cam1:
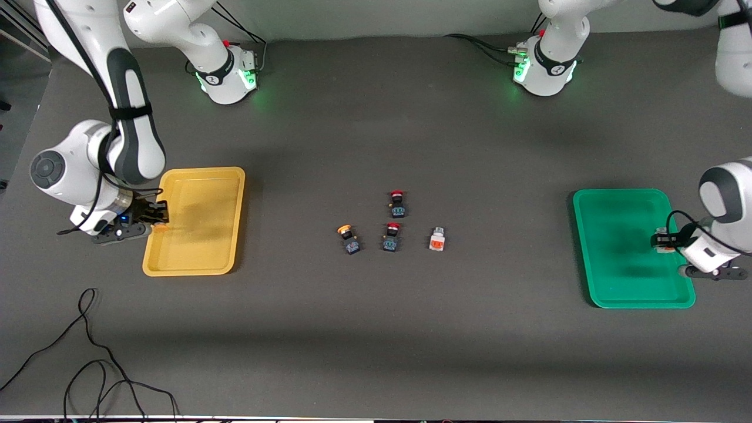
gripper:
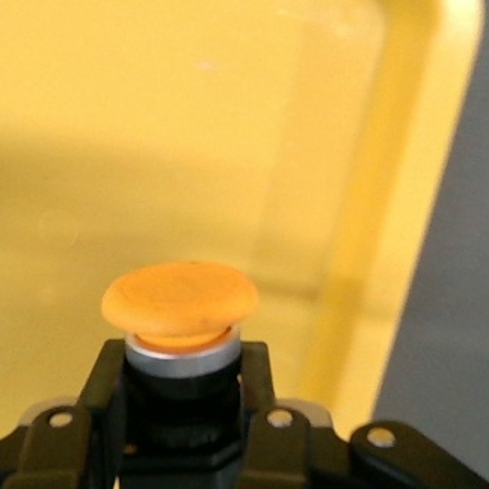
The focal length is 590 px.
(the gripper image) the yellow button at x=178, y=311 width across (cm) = 3.7
